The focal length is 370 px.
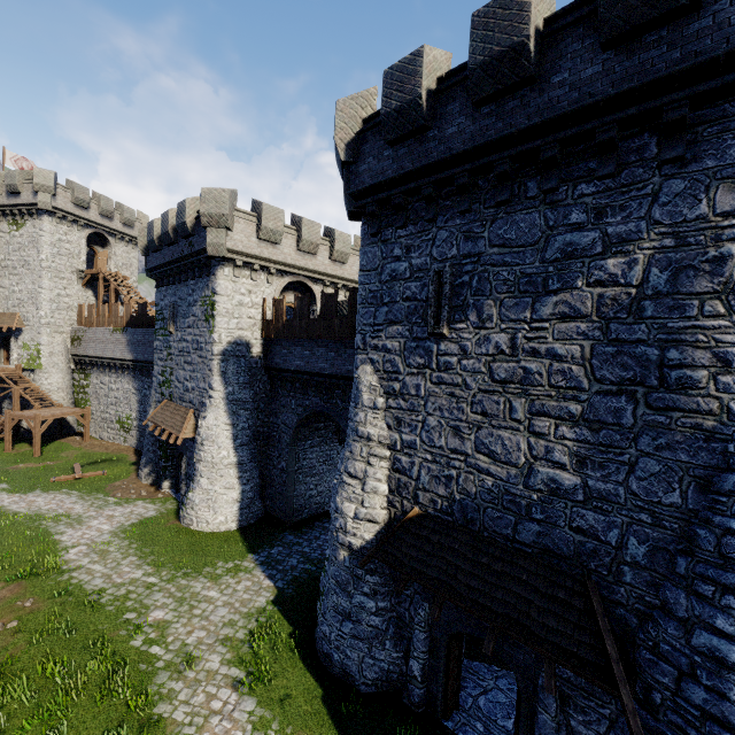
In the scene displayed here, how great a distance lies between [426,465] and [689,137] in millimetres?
8511

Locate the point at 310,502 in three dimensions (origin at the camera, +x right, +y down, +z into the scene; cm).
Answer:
(-324, 769, 2095)

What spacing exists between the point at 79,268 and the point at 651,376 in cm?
4430

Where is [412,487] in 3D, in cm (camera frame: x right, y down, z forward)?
(127, 335, 1026)

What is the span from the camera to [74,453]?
1155 inches

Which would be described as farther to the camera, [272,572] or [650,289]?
[272,572]

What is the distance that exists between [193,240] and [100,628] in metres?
17.1

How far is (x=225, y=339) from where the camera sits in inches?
755

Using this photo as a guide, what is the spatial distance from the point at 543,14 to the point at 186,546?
2202 cm

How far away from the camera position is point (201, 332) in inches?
788

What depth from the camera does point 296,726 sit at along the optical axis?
9.27 m

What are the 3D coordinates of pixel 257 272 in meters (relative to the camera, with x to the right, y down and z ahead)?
(-6.05, -5.22, 20.27)

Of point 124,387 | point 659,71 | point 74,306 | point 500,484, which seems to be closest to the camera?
point 659,71

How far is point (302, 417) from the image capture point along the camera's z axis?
61.6 feet

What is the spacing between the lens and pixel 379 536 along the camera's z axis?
10.8m

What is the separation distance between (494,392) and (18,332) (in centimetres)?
4234

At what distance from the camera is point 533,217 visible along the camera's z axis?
8.07 meters

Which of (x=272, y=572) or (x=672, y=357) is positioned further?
(x=272, y=572)

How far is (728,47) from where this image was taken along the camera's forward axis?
220 inches

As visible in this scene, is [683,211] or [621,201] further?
[621,201]

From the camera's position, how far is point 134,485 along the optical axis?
24141 mm

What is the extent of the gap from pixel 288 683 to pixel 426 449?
25.6ft

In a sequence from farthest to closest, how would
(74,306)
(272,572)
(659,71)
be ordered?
(74,306)
(272,572)
(659,71)
